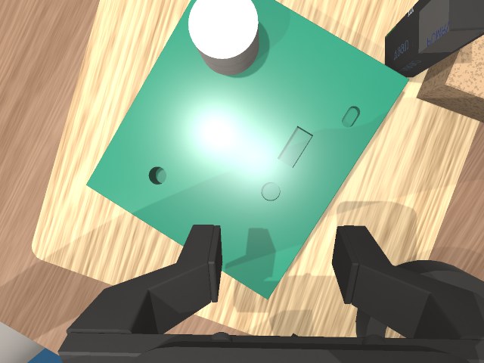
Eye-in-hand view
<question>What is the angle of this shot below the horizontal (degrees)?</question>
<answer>85</answer>
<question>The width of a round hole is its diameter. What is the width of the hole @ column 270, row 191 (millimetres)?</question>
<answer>13</answer>
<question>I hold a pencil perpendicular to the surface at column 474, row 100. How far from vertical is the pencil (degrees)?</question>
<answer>90</answer>
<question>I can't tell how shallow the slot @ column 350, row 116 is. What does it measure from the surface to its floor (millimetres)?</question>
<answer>6</answer>
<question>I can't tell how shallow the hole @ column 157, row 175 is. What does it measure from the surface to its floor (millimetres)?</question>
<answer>14</answer>
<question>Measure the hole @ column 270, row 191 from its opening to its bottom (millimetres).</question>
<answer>5</answer>
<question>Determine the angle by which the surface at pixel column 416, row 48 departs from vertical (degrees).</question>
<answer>0</answer>
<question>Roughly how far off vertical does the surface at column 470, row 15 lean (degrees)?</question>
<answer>90</answer>
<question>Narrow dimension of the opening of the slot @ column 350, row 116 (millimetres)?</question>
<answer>8</answer>
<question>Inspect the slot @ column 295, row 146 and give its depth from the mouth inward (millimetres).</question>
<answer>6</answer>
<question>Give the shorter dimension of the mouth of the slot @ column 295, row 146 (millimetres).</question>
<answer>12</answer>
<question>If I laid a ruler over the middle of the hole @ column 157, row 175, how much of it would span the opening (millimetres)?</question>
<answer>12</answer>
